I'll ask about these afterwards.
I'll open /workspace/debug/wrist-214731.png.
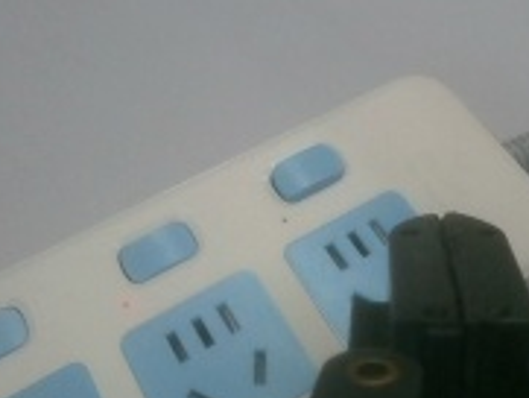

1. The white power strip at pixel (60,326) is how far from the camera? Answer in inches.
Looks like 6.1 inches.
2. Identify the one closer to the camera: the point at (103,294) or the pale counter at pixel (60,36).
Looks like the point at (103,294).
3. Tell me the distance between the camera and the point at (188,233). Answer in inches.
Roughly 6.5 inches.
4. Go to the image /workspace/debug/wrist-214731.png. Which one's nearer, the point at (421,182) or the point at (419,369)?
That's the point at (419,369).
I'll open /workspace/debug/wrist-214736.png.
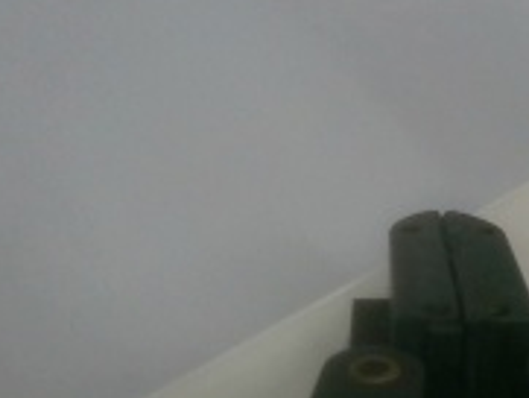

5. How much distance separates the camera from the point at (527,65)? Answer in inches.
Estimated at 6.3 inches.
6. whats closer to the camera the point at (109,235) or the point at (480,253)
That would be the point at (480,253).
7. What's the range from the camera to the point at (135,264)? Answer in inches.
The point at (135,264) sits about 5.7 inches away.
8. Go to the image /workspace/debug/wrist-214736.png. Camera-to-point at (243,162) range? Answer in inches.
6.0 inches from the camera.
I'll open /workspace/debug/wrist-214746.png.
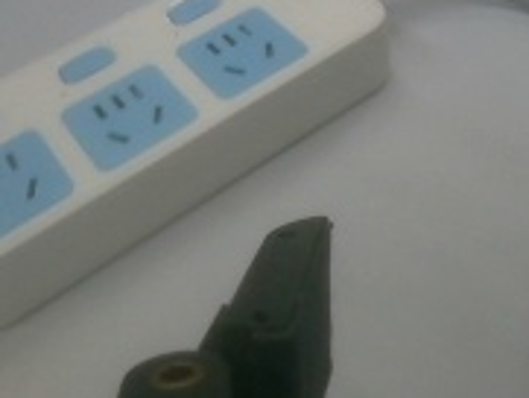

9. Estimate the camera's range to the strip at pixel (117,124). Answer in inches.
Close to 8.3 inches.
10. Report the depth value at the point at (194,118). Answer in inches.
I'd estimate 8.1 inches.
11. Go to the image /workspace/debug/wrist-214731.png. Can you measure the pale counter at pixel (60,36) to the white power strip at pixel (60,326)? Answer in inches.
About 5.2 inches apart.
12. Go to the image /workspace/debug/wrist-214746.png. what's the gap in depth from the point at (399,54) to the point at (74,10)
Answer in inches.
Something like 2.2 inches.
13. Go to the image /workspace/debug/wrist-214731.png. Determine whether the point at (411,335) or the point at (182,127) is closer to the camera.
Going with the point at (411,335).
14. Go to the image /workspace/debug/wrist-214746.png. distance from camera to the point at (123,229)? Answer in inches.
Somewhere near 8.3 inches.
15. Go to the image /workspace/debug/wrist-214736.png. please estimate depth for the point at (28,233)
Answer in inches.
The point at (28,233) sits about 5.9 inches away.
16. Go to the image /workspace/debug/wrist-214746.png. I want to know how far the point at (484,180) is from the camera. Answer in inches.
Roughly 8.0 inches.
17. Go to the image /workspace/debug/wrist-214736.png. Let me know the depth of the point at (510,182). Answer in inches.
Close to 5.8 inches.
